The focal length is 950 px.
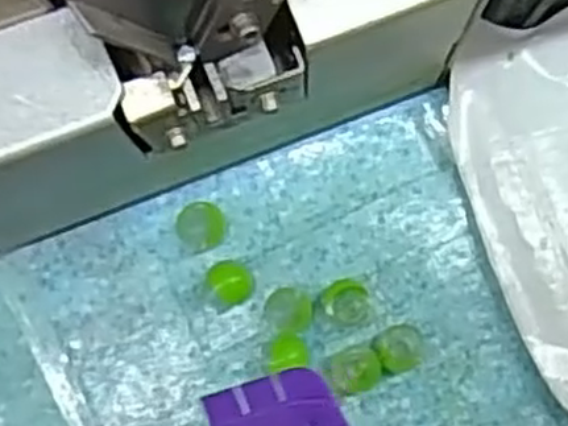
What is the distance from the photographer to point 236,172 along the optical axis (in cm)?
25.9

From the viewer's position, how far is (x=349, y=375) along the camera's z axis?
0.817ft

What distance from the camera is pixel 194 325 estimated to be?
0.835ft

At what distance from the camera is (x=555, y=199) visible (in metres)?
0.251

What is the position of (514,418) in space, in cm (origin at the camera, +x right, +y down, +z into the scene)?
(6.2, 5.5, 24.9)

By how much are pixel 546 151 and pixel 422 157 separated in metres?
0.034

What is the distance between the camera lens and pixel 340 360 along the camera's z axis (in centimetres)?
25.0

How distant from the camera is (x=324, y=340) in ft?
0.832

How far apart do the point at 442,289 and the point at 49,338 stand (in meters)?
0.102

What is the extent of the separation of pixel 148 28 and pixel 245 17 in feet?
0.058

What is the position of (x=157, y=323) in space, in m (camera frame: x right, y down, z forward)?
(-0.032, 0.029, 0.255)

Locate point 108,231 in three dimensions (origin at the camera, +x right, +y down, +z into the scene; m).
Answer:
(-0.045, 0.005, 0.258)

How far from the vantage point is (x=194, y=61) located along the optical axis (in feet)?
0.614

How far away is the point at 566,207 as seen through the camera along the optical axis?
251 mm

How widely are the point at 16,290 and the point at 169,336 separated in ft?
0.131

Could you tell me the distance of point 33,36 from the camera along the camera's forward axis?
182 mm
